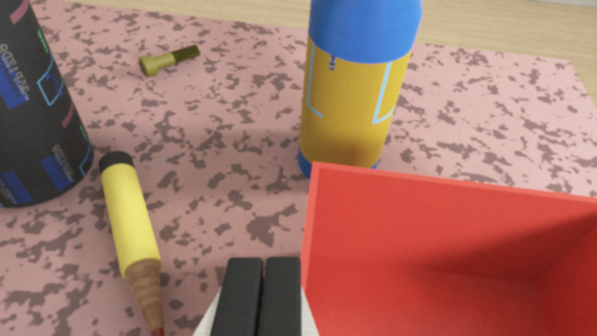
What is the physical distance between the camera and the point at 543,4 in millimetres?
1947

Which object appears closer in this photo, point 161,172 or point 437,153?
point 161,172

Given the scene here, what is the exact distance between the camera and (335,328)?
19.6 cm

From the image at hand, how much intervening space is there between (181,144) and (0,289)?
0.407ft

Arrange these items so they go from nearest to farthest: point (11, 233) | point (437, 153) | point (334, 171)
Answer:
point (334, 171) < point (11, 233) < point (437, 153)

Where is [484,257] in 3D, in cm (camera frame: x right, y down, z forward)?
(9.1, 4.4, 20.4)

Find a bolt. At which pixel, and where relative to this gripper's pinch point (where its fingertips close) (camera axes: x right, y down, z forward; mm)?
(167, 60), offset (-91, -111, 201)

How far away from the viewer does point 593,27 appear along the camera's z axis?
1.824 meters

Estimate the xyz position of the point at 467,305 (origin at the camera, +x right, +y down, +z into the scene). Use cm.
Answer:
(8.4, 6.9, 20.8)

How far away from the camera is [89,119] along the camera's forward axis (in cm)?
28.5

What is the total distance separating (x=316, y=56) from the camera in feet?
0.650

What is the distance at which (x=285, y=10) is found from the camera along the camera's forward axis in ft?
5.782

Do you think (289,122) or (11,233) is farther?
(289,122)

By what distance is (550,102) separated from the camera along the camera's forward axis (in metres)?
0.329

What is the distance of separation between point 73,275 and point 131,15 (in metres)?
0.259

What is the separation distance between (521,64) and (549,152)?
0.356 ft

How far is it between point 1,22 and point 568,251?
0.872 feet

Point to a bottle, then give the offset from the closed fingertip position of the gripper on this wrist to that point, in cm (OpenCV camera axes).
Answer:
[353, 78], offset (3.5, -7.0, 7.7)

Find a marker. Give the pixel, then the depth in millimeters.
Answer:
[133, 236], 205 millimeters

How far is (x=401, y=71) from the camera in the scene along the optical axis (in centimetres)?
20.2
